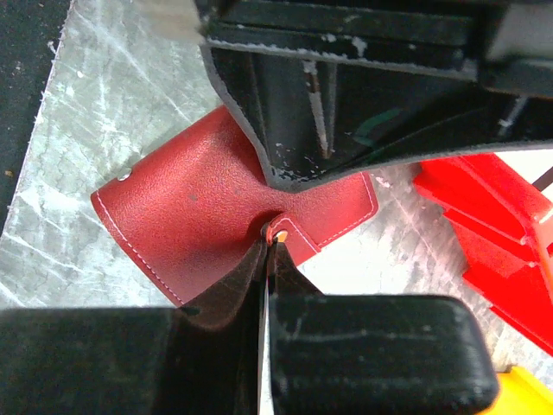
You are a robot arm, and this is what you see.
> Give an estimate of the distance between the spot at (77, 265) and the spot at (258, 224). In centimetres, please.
8.3 centimeters
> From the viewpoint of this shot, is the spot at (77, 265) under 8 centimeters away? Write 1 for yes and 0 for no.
0
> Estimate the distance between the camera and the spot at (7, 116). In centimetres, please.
13.6 centimeters
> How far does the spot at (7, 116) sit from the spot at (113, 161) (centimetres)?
4.6 centimeters
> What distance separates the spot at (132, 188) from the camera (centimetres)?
13.1 centimeters
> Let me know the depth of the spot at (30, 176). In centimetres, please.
13.1 centimeters
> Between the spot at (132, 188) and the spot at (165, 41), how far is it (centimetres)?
5.7 centimeters
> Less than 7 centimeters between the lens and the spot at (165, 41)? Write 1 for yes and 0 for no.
0
